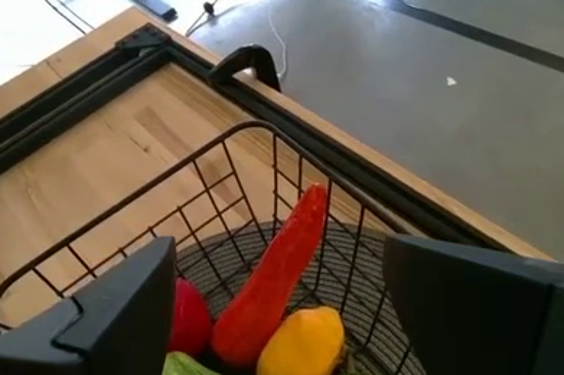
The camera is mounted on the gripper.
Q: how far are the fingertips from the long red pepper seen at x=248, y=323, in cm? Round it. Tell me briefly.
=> Around 23 centimeters, I'd say.
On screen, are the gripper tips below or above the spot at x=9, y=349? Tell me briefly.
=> In the image, the gripper tips are above the spot at x=9, y=349.
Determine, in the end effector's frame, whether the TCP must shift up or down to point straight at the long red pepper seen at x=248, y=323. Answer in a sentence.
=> You'd move down.
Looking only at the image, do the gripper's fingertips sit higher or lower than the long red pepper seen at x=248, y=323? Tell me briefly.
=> The gripper's fingertips are higher in the image.
